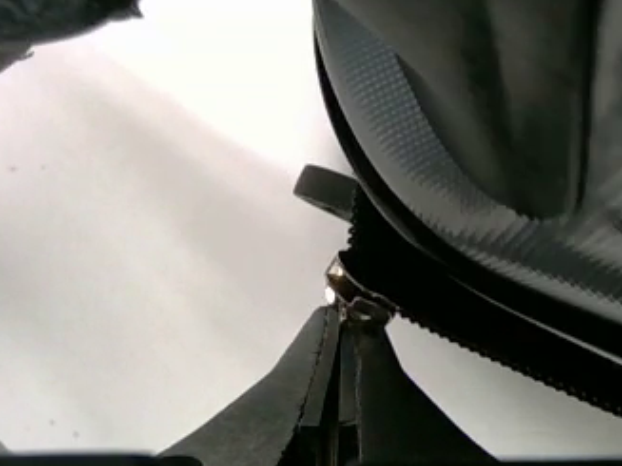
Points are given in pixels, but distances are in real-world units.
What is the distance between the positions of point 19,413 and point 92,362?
0.132 feet

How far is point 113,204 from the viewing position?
31.6 centimetres

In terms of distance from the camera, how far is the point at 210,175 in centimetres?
30.0

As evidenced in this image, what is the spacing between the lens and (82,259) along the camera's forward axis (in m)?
0.318

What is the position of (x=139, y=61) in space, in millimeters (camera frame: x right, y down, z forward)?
(-72, -73, 324)

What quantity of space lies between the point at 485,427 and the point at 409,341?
0.037 m

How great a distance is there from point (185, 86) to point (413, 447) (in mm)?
255

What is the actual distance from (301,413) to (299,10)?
233 mm

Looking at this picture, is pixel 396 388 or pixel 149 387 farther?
pixel 149 387

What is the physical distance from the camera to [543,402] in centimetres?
23.2

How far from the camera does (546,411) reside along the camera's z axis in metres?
0.231

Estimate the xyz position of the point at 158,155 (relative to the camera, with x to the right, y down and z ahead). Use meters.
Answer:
(-0.061, -0.032, 0.312)

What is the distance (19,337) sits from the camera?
1.064ft

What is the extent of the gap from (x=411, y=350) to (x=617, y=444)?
7.1 centimetres

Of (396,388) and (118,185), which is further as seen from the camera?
(118,185)

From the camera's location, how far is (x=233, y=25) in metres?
0.308

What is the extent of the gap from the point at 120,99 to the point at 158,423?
0.135 meters

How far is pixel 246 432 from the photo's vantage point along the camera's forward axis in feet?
0.283

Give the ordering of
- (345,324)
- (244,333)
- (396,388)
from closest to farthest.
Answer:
(396,388) → (345,324) → (244,333)

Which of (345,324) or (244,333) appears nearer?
(345,324)

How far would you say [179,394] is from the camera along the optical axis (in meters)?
0.288

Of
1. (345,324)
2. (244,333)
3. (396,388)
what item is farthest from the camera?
(244,333)

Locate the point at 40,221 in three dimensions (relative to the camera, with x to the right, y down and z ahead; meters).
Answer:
(-0.115, -0.005, 0.331)
